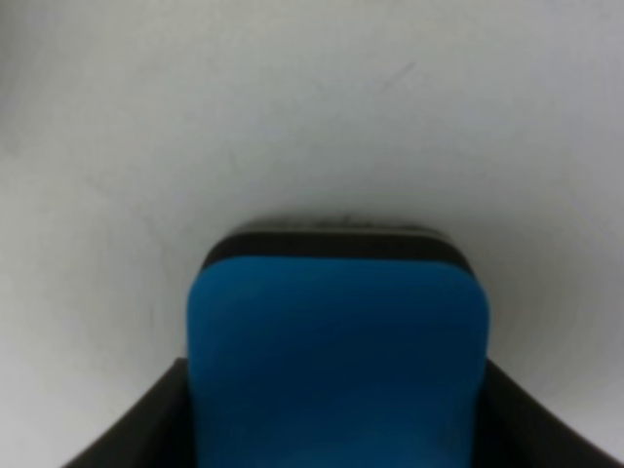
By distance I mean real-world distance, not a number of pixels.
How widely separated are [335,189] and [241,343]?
1.32 inches

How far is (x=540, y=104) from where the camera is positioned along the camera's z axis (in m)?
0.106

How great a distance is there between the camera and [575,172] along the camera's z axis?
0.110 metres

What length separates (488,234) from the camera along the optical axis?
113mm

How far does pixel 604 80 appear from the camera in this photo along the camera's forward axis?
10.5 centimetres

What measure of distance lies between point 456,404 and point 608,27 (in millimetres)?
70

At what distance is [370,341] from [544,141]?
1.92 inches

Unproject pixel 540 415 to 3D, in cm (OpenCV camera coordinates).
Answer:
(3.9, 3.0, 10.2)

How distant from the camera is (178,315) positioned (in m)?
0.118

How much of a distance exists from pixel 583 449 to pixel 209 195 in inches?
3.04

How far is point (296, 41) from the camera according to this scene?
103mm

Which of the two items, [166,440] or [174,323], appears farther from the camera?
[174,323]

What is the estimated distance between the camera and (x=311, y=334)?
9.9 cm

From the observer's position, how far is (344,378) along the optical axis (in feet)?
0.331

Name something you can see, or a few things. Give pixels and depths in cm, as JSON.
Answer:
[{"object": "eraser", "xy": [336, 361], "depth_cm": 10.0}]

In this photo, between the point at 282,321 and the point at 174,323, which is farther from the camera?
the point at 174,323

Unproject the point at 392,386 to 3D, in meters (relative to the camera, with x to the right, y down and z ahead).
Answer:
(0.014, 0.025, 0.101)
